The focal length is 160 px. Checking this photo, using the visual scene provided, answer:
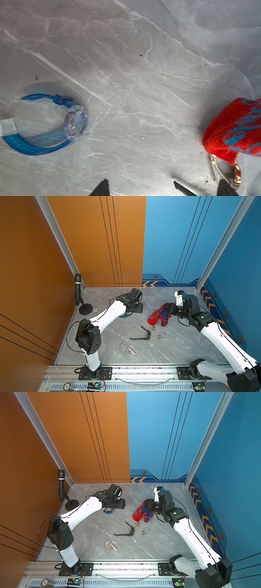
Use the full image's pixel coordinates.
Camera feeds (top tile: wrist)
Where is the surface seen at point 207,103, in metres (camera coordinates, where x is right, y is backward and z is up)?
(0.128, -0.250, -0.008)

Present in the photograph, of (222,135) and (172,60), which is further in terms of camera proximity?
(172,60)

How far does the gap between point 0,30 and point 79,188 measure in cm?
22.7

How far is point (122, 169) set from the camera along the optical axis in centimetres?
24.8

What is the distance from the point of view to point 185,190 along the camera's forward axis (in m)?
0.230

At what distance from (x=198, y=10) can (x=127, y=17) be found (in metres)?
0.120

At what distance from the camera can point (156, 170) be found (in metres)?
0.247

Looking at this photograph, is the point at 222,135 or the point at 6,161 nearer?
the point at 222,135

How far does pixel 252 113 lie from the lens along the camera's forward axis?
0.629 feet

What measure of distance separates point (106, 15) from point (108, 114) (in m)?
0.138

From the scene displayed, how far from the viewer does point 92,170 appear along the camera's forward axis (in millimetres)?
249

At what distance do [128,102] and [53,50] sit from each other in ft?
0.406

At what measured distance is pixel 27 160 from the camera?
252 mm

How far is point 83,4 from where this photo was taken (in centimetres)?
26.1

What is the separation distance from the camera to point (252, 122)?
18.1cm

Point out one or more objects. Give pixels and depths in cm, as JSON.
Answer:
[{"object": "blue watch", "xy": [76, 123], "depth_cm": 22.9}]

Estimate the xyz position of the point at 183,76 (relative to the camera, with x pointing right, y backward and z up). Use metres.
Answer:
(0.086, -0.253, 0.032)
